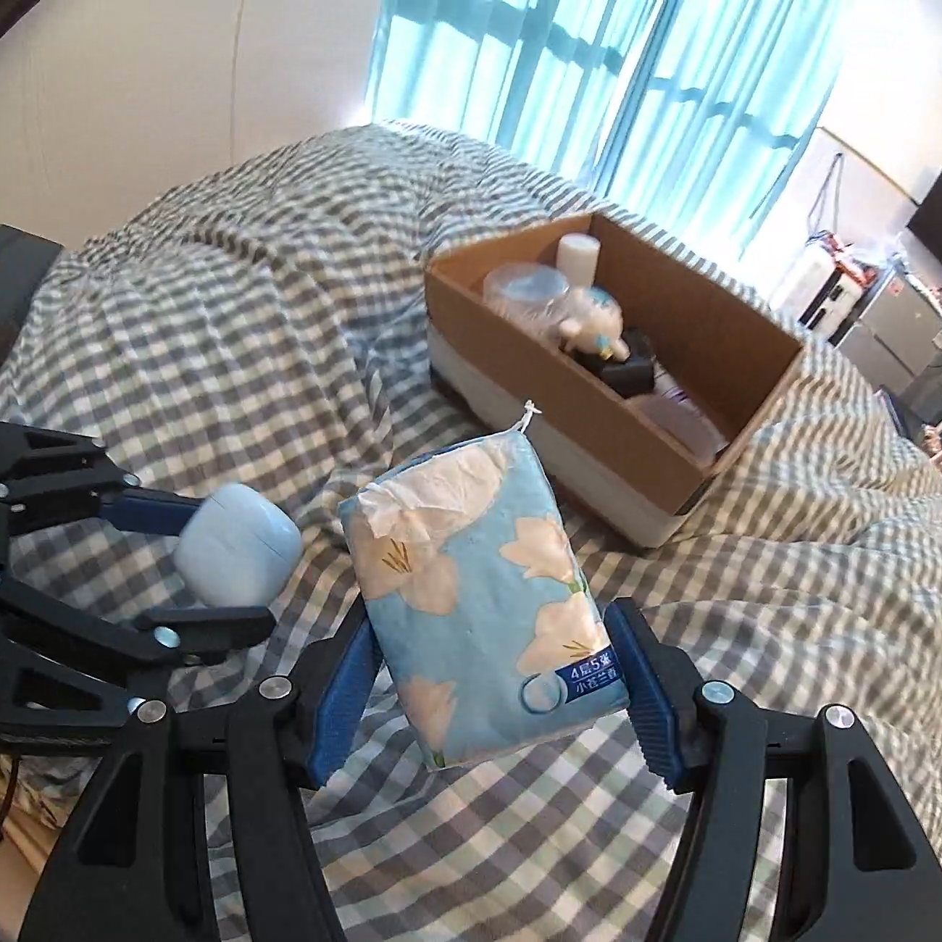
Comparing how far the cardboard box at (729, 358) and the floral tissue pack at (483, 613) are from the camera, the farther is the cardboard box.
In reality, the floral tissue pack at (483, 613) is 49 millimetres wide.
